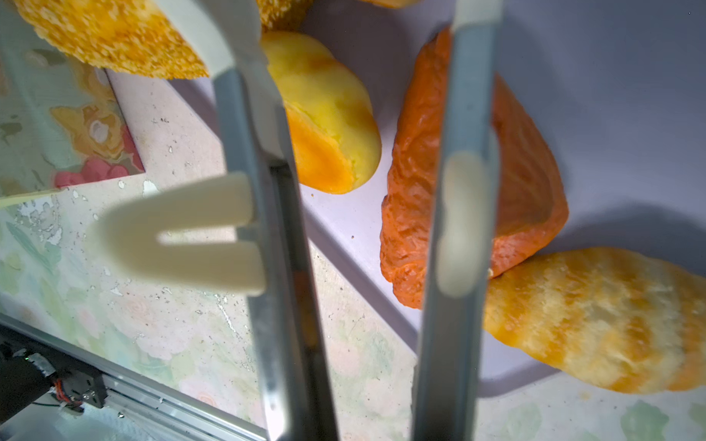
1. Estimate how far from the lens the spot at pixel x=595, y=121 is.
13.0 centimeters
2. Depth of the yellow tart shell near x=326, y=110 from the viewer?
10.4 centimeters
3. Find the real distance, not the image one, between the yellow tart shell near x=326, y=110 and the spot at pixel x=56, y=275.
40.7 centimeters
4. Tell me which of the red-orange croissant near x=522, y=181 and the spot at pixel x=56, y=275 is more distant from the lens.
the spot at pixel x=56, y=275
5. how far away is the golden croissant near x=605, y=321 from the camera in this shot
11.4 centimeters
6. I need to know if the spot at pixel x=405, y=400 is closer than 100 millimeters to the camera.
no
